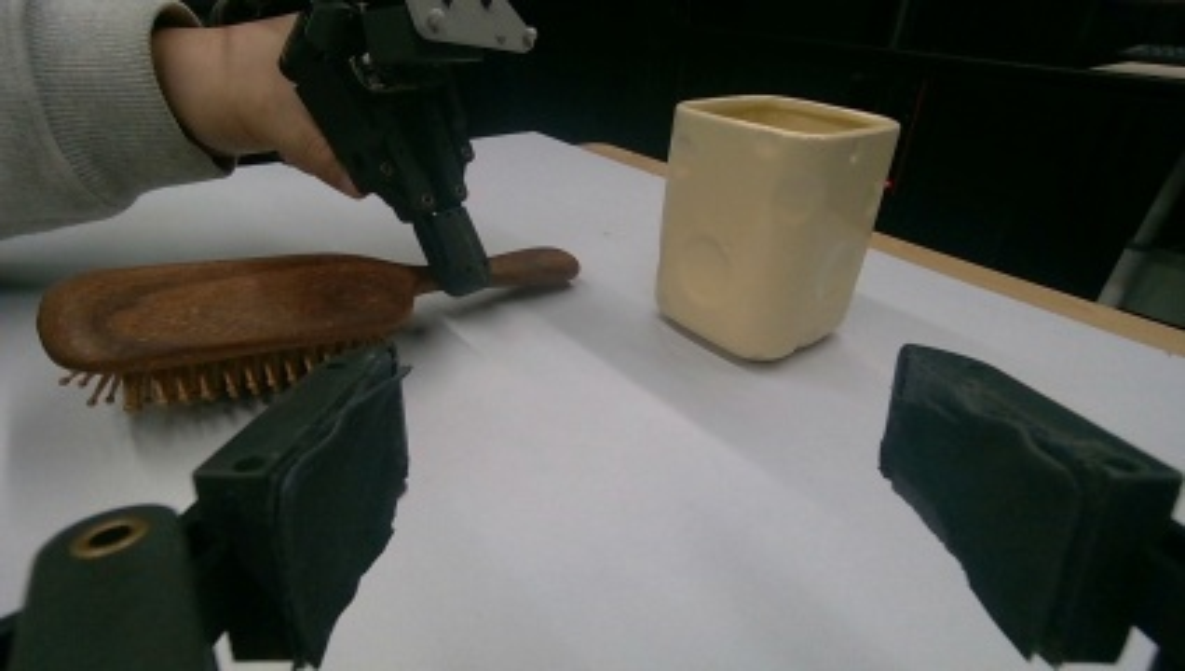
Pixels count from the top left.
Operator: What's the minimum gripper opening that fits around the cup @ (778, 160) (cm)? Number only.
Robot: 10
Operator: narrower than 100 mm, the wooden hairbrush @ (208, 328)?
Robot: yes
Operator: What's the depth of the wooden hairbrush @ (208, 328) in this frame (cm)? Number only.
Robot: 23
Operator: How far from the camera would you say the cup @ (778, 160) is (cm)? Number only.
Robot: 24
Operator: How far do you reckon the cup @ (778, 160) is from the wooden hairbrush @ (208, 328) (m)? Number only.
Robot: 0.23
